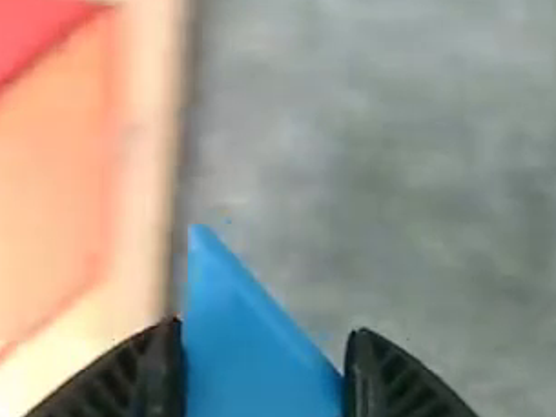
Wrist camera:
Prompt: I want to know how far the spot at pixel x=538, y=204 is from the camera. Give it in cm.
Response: 16.6 centimetres

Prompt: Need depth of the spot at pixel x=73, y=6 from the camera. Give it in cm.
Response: 14.3 centimetres

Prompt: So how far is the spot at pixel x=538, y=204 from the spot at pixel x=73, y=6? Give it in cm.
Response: 9.6 centimetres

